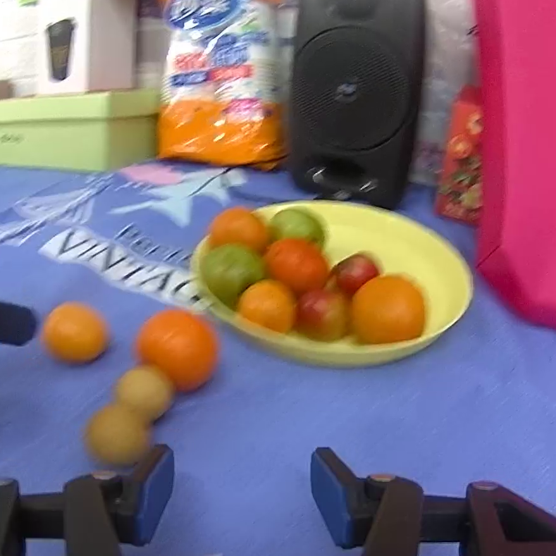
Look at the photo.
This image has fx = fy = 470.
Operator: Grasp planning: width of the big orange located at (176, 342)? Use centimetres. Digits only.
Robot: 3.9
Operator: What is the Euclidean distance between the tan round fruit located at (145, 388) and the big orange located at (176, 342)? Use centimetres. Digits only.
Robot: 2.6
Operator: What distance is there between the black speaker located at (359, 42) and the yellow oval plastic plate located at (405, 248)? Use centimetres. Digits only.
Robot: 19.3
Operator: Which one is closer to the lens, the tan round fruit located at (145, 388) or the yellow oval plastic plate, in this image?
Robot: tan round fruit
